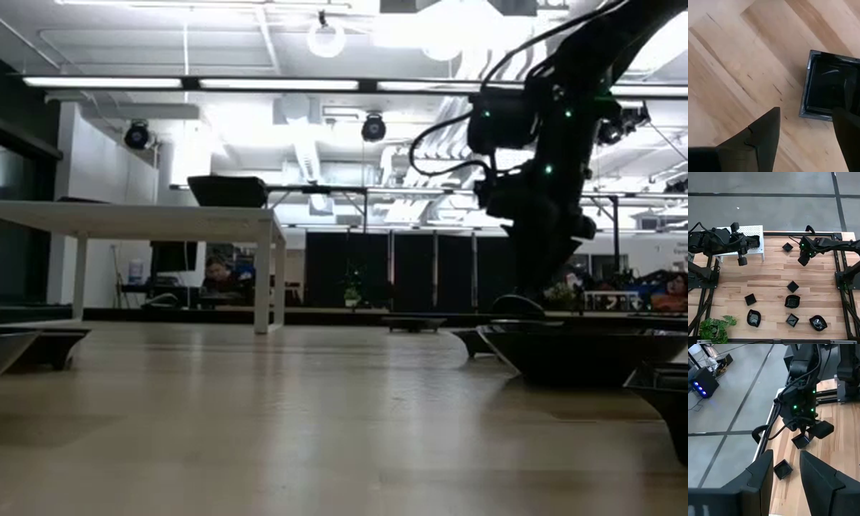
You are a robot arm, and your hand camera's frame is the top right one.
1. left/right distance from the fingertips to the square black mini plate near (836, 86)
About 3.2 cm to the right.
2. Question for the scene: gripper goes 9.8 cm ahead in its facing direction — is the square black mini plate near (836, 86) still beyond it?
No
